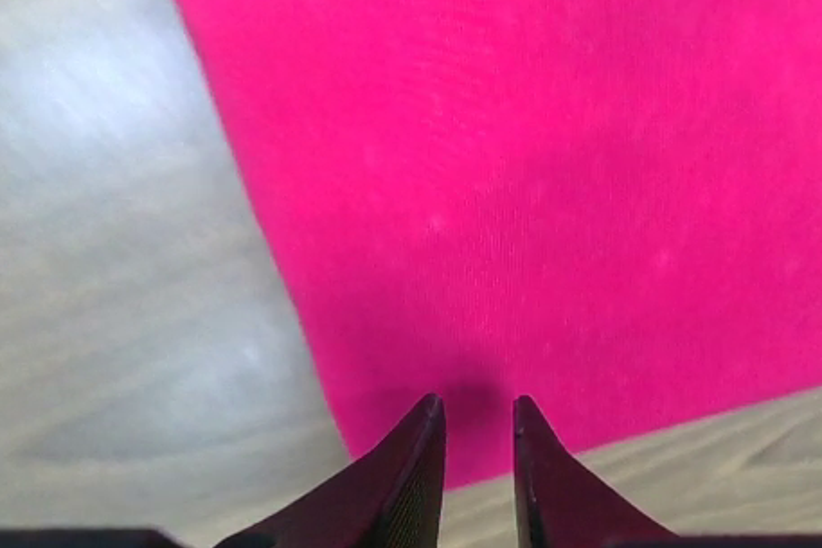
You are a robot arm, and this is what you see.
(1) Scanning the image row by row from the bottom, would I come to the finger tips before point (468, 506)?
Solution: no
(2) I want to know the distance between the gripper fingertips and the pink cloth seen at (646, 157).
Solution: 6.7 cm
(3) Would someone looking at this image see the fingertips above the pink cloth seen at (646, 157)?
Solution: no
